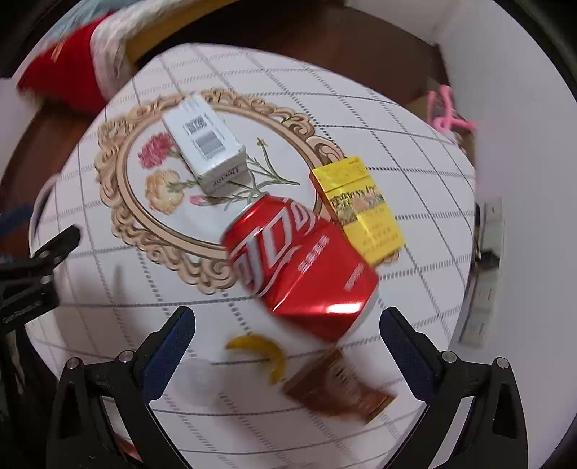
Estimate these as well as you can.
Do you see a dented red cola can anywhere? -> yep
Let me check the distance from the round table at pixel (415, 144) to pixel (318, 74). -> roughly 16 cm
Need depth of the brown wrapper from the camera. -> roughly 17 cm
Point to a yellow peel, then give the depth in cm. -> (263, 352), 17 cm
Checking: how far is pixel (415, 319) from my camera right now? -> roughly 19 cm
